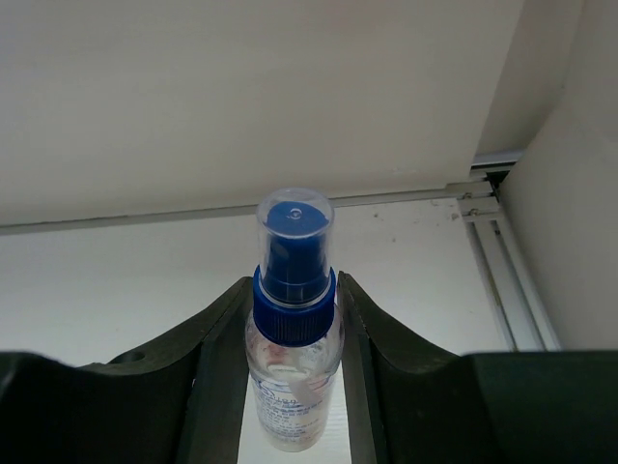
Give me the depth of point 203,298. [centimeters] 46.8 centimeters
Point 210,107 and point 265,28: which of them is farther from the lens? point 210,107
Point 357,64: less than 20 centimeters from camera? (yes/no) no
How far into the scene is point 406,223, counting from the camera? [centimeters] 49.9 centimeters
